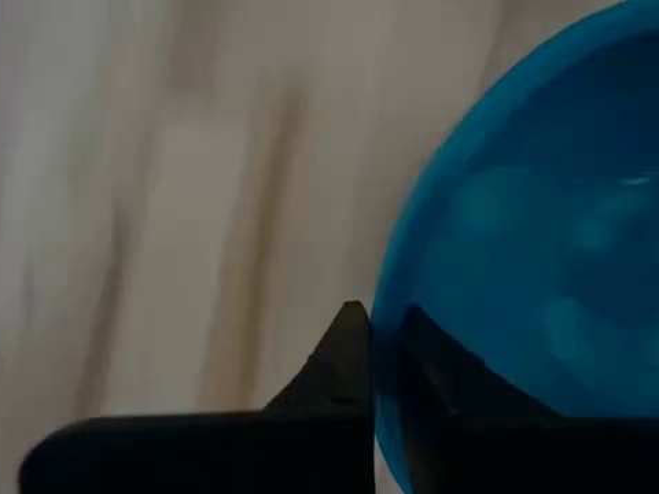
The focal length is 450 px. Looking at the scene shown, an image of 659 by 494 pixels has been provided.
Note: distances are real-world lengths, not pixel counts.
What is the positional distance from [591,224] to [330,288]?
0.112 m

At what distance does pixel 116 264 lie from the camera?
21.8cm

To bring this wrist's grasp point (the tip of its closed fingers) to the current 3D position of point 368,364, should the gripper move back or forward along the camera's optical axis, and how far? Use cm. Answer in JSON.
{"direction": "back", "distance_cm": 3.5}

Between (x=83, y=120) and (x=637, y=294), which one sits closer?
(x=637, y=294)

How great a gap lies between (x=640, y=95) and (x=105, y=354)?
0.790 ft

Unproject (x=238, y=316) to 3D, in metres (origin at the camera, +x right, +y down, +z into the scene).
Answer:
(-0.043, 0.033, 0.212)

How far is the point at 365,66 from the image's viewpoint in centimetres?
19.5

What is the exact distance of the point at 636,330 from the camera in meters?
0.134

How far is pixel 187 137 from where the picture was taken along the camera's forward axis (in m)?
0.208

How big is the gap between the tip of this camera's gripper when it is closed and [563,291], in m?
0.060

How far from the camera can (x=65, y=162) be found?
21.7 centimetres

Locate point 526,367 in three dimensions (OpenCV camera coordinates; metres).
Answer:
(0.060, 0.036, 0.131)

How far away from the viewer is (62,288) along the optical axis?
0.730 ft

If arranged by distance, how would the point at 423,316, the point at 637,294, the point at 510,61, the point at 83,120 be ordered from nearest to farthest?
the point at 423,316, the point at 637,294, the point at 510,61, the point at 83,120

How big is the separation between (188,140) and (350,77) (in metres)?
0.079

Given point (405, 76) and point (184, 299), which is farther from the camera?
point (184, 299)

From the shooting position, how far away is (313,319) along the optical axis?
0.207 m

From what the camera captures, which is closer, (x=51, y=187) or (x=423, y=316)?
(x=423, y=316)

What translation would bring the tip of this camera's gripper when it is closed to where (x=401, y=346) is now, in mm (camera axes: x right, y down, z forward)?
(-2, 0, -21)

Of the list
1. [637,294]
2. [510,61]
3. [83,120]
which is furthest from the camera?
[83,120]

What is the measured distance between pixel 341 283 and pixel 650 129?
0.425 ft

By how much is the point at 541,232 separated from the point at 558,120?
3.2 cm

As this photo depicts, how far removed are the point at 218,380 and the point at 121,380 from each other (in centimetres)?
4.9

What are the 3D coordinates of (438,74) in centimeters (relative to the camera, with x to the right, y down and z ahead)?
(4.8, -7.5, 19.1)

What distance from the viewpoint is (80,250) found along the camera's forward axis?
0.721ft

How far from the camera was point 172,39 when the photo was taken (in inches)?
8.09

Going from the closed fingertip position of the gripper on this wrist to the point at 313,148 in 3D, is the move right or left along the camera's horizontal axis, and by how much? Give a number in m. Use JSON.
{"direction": "left", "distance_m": 0.023}
